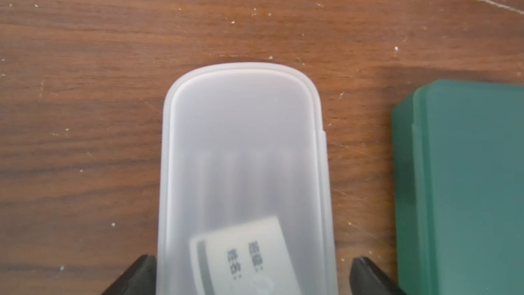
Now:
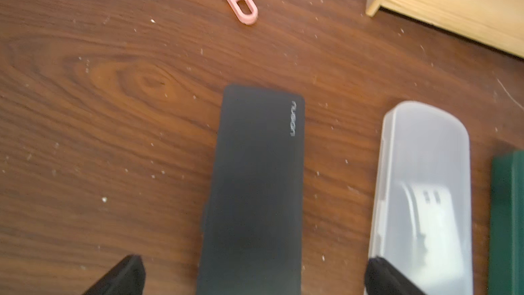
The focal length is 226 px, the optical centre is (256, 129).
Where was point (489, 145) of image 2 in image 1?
[383, 85]
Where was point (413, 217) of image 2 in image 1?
out of view
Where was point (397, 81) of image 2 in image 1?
[198, 30]
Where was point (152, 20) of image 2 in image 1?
out of view
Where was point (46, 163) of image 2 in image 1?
out of view
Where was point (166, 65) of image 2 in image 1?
out of view
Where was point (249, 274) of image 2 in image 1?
out of view
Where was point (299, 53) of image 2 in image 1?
[5, 52]
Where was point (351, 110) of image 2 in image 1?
[112, 122]
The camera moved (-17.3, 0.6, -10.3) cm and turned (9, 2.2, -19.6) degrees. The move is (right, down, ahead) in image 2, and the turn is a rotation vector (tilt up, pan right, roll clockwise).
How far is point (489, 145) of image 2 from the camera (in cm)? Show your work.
Same point in image 1: (383, 85)
Lens distortion: small
With the camera's turn undone = (383, 85) rotated by (-9, -2.2, 19.6) degrees = (373, 163)
Disparity in x = 373 - 489 = -116 px
Pixels from centre = 373 - 256 = 117 px
Depth = (focal length × move right - pixels from centre × move ahead) / disparity = (226 × (-17.3) - 117 × (-10.3)) / (-116) = (-3909.8 - (-1205.1)) / (-116) = -2704.7 / (-116) = 23.3 cm
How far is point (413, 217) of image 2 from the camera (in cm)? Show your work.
Same point in image 1: out of view, so can't triangulate
Depth by eye ≈ 18.1 cm
